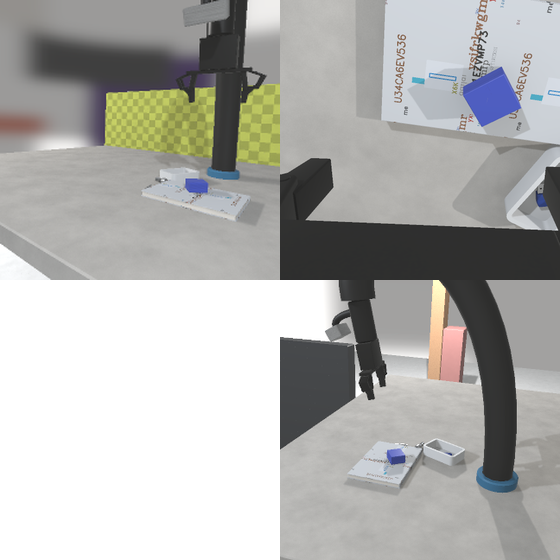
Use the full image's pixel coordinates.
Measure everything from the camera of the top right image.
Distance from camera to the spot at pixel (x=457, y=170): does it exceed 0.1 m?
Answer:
Yes
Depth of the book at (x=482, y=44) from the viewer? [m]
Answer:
0.272 m
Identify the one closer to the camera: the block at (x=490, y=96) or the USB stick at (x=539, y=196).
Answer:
The block
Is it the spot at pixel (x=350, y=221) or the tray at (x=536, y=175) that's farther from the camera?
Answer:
The spot at pixel (x=350, y=221)
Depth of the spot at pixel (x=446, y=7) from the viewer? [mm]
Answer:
262 mm
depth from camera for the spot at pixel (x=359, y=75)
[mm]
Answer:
310 mm
